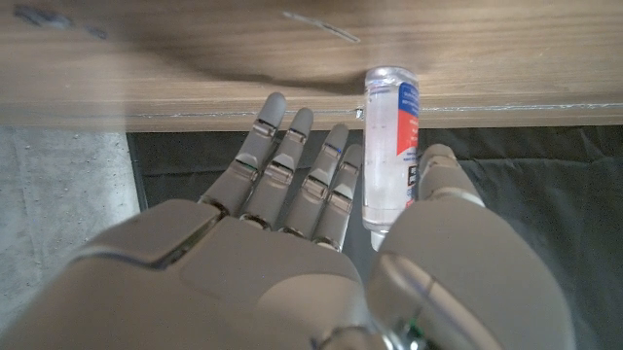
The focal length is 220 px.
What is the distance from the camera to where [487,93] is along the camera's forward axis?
192mm

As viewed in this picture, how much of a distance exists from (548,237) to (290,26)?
0.785 m

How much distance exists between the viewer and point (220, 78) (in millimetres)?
149

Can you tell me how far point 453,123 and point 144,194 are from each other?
2.650 ft

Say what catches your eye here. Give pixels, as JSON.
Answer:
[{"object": "glue bottle", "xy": [391, 146]}]

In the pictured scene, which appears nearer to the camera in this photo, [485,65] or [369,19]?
[369,19]

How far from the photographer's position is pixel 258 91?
182 millimetres

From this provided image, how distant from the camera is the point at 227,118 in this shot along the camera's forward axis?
1.075ft

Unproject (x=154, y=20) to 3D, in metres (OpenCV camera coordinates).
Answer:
(-0.062, -0.057, 0.083)

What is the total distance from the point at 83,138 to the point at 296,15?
708 millimetres

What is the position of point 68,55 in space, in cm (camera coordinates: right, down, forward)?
(-12.7, -6.1, 11.2)

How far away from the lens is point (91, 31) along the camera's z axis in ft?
0.295

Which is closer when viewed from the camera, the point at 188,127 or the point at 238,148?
the point at 188,127

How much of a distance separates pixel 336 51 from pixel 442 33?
46 mm

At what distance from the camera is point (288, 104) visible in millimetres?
232

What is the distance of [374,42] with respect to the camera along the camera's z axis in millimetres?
98

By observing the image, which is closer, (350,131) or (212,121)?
(212,121)

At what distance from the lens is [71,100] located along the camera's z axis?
0.209 m
